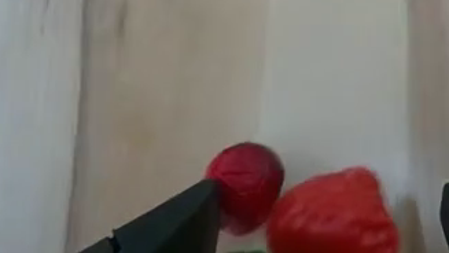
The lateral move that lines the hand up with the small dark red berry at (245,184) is 2 cm to the left.
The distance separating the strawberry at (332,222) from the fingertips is 1 cm.
